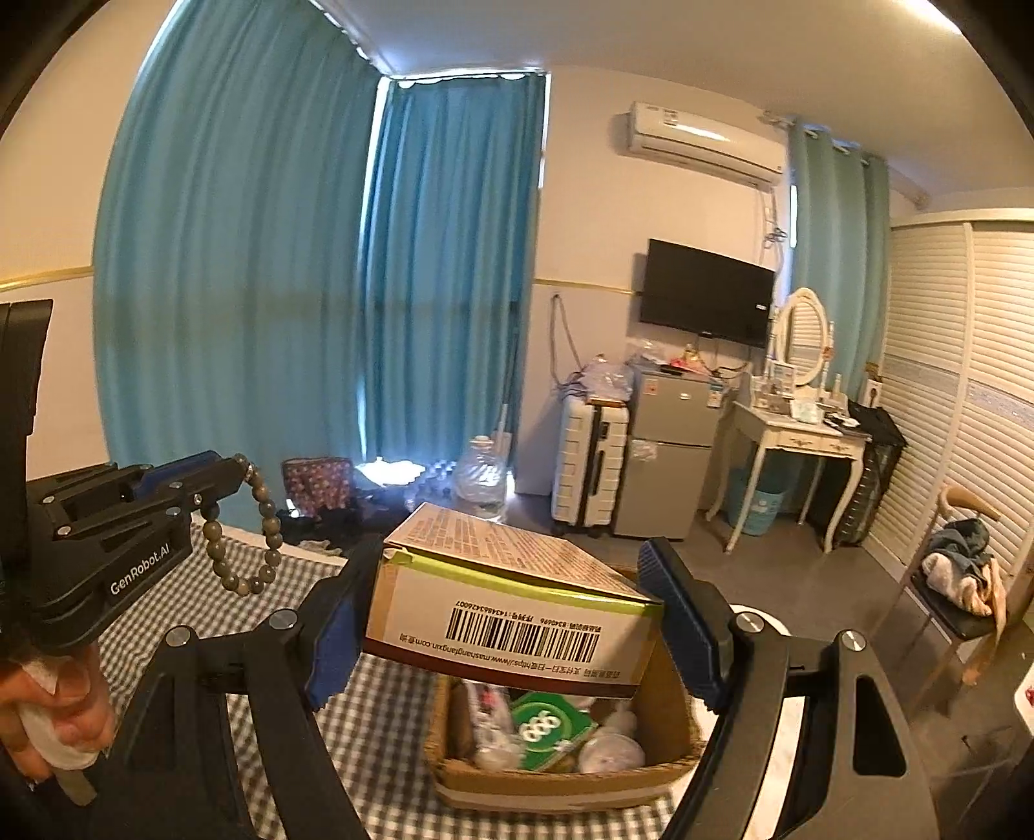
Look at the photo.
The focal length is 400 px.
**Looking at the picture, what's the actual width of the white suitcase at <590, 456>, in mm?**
Roughly 289 mm.

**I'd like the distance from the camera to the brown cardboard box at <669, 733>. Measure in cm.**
Depth: 27.9 cm.

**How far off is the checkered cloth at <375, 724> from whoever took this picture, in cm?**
The depth is 35.7 cm.

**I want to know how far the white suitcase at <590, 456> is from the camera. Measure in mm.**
About 1723 mm.

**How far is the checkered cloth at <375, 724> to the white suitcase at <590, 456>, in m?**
My estimate is 1.470 m.

